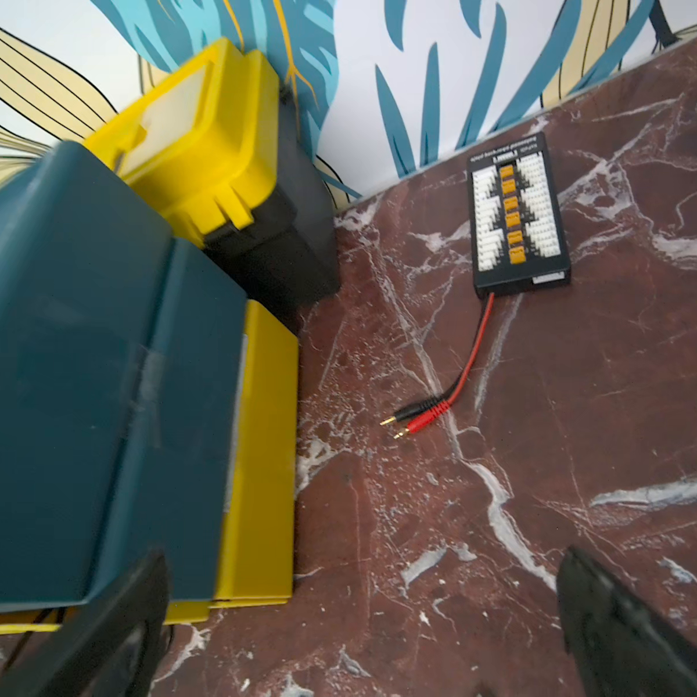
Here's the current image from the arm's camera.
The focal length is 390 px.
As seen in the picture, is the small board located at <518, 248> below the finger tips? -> No.
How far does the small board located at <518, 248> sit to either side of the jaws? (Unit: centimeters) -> Right 11.9 centimeters.
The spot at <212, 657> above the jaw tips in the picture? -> No.
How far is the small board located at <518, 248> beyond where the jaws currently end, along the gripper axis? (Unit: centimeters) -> About 23.7 centimeters.
